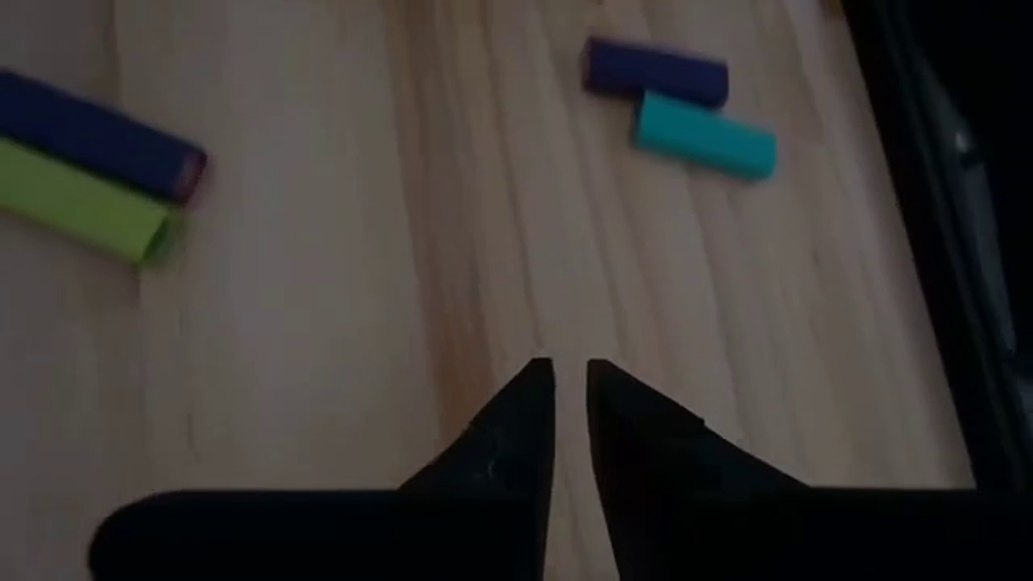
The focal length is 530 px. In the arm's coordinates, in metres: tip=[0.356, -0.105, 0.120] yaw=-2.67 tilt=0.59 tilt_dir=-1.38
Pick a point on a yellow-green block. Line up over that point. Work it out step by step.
Yellow-green block: at (87, 207)
Spot straight below the gripper: (492, 392)
Gap right in the image ~ -0.160 m
Gap up in the image ~ 0.068 m
Image right, in the arm's axes = (cos(yaw), sin(yaw)) = (cos(-2.67), sin(-2.67)) = (-0.891, -0.454)
Image up, in the arm's axes = (-sin(yaw), cos(yaw)) = (0.454, -0.891)
Move = gap right * image right + gap up * image up = -0.160 * (-0.891, -0.454) + 0.068 * (0.454, -0.891) = (0.173, 0.012) m
New position = tip + move = (0.356, -0.105) + (0.173, 0.012) = (0.529, -0.093) m
Length of the move = sqrt(0.173**2 + 0.012**2) = 0.173 m
Lined up already (within 0.02 m)? 0.173 >= 0.02, so no
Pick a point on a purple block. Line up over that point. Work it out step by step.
Purple block: at (625, 70)
Spot straight below the gripper: (492, 392)
Gap right in the image ~ 0.061 m
Gap up in the image ~ 0.156 m
Image right, in the arm's axes = (cos(yaw), sin(yaw)) = (cos(-2.67), sin(-2.67)) = (-0.891, -0.454)
Image up, in the arm's axes = (-sin(yaw), cos(yaw)) = (0.454, -0.891)
Move = gap right * image right + gap up * image up = 0.061 * (-0.891, -0.454) + 0.156 * (0.454, -0.891) = (0.016, -0.167) m
New position = tip + move = (0.356, -0.105) + (0.016, -0.167) = (0.372, -0.272) m
Length of the move = sqrt(0.016**2 + (-0.167)**2) = 0.168 m
Lined up already (within 0.02 m)? 0.168 >= 0.02, so no
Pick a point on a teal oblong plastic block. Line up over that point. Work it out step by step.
Teal oblong plastic block: at (680, 129)
Spot straight below the gripper: (492, 392)
Gap right in the image ~ 0.089 m
Gap up in the image ~ 0.129 m
Image right, in the arm's axes = (cos(yaw), sin(yaw)) = (cos(-2.67), sin(-2.67)) = (-0.891, -0.454)
Image up, in the arm's axes = (-sin(yaw), cos(yaw)) = (0.454, -0.891)
Move = gap right * image right + gap up * image up = 0.089 * (-0.891, -0.454) + 0.129 * (0.454, -0.891) = (-0.021, -0.155) m
New position = tip + move = (0.356, -0.105) + (-0.021, -0.155) = (0.335, -0.260) m
Length of the move = sqrt((-0.021)**2 + (-0.155)**2) = 0.156 m
Lined up already (within 0.02 m)? 0.156 >= 0.02, so no
